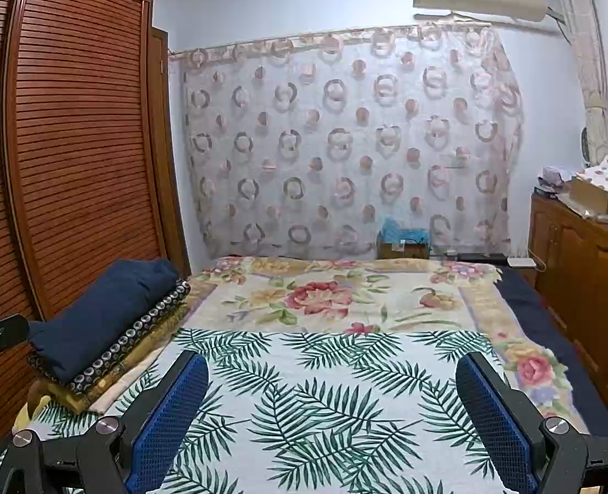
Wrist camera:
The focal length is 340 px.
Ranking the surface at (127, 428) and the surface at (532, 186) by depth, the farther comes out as the surface at (532, 186).
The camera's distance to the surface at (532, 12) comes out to 138 cm.
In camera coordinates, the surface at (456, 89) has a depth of 180 cm.
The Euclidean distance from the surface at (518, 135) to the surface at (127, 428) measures 231 cm.
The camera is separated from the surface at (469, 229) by 202 cm.
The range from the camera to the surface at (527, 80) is 164 cm.
